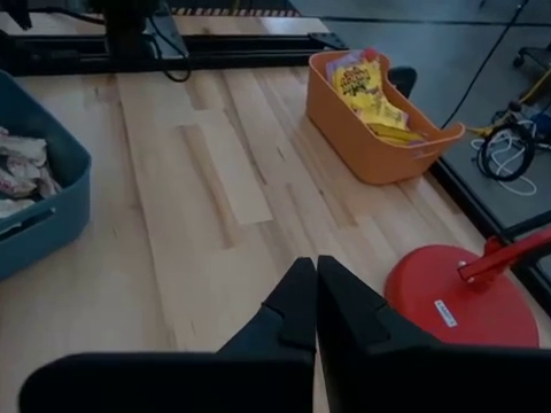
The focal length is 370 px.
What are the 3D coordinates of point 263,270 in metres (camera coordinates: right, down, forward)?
(-0.012, 0.064, 0.374)

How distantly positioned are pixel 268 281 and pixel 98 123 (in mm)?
297

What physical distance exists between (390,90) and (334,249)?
0.958 ft

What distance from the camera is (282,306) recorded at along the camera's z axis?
0.07m

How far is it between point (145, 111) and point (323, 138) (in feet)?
0.81

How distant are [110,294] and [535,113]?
8.679 feet

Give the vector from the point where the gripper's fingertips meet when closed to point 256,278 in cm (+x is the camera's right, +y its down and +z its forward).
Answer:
(-2.8, 5.2, 25.8)

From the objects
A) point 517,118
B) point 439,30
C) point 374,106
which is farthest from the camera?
point 439,30

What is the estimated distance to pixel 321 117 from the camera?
519 mm

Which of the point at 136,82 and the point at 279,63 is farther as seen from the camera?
the point at 279,63

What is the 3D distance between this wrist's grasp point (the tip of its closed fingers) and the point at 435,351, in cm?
7.2

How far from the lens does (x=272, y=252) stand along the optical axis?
0.39m

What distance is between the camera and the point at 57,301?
0.31 metres

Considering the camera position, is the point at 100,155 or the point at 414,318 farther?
the point at 100,155

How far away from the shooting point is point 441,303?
1.172ft

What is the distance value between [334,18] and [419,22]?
0.82m

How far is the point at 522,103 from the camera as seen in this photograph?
7.423 ft

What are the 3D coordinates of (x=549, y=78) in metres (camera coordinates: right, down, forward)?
(1.710, -0.799, 2.340)

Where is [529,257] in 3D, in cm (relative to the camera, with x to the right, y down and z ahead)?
(21.7, 4.4, 31.8)

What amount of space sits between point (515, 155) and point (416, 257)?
2.07 meters

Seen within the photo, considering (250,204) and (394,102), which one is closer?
(250,204)

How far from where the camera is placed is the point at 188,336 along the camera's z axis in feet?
1.04

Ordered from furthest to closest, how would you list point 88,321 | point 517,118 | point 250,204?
point 517,118 > point 250,204 > point 88,321

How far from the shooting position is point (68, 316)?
308 millimetres

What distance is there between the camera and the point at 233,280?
14.20 inches

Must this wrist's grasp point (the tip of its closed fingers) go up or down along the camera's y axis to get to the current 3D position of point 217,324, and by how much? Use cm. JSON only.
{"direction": "down", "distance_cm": 8.6}

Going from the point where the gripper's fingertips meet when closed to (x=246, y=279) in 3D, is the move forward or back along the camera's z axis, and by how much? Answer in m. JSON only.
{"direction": "forward", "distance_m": 0.254}
